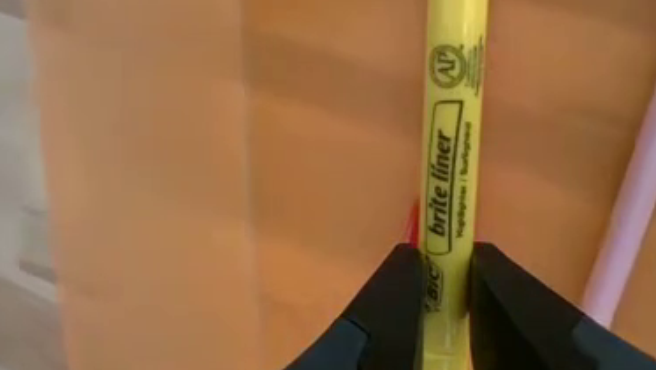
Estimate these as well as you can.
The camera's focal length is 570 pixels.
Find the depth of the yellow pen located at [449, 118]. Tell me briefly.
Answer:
Looks like 3.6 in.
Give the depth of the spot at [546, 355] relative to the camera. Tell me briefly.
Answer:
The camera is 2.5 in from the spot at [546, 355].
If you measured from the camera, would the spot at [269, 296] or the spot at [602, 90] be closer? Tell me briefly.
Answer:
The spot at [602, 90], by the look of it.
